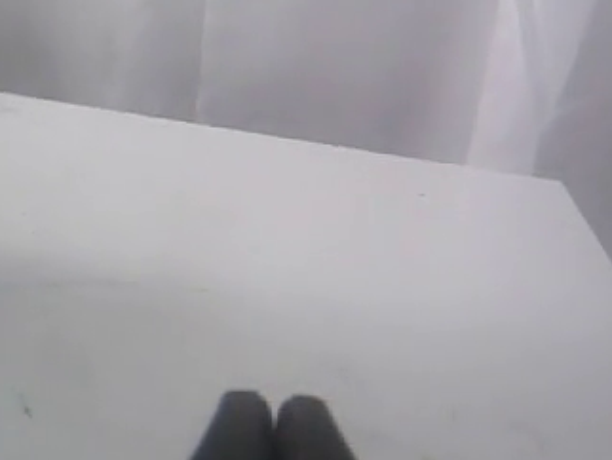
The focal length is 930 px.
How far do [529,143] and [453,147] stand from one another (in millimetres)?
60

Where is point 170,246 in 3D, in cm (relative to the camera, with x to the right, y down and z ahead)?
(-7.9, 0.9, 54.0)

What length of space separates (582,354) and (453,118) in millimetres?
293

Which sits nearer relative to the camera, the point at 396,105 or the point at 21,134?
the point at 21,134

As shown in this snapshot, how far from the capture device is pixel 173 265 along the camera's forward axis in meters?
0.521

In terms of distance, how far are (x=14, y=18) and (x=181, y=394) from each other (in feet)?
1.452

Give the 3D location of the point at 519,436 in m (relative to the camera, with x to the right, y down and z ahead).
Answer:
(0.099, 0.096, 0.441)

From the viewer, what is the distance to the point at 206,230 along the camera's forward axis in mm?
564

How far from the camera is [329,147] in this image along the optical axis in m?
0.724

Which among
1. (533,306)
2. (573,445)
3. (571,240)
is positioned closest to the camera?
(573,445)

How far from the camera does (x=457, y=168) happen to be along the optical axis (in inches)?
28.55

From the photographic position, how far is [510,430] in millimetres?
444

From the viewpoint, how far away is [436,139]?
2.520 ft

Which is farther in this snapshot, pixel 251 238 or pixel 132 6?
pixel 132 6

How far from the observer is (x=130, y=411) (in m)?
0.408

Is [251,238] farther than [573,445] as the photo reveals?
Yes

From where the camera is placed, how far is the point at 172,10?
0.739 meters

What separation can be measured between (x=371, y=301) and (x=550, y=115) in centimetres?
29.4

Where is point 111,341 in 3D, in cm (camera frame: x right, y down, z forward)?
(-9.4, 5.3, 44.9)

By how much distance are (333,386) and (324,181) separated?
237 millimetres

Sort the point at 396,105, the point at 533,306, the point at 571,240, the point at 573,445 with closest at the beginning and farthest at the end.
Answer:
the point at 573,445, the point at 533,306, the point at 571,240, the point at 396,105

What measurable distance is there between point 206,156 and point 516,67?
0.257 m

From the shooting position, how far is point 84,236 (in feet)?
1.749
